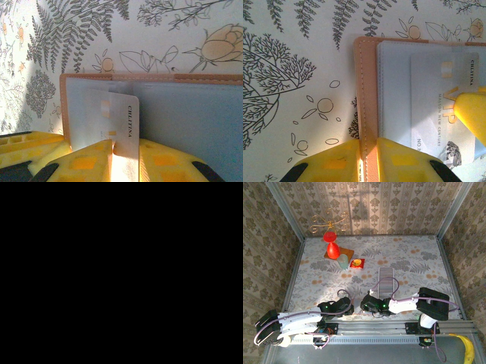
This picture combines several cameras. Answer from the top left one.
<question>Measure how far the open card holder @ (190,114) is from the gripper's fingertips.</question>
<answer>4 centimetres</answer>
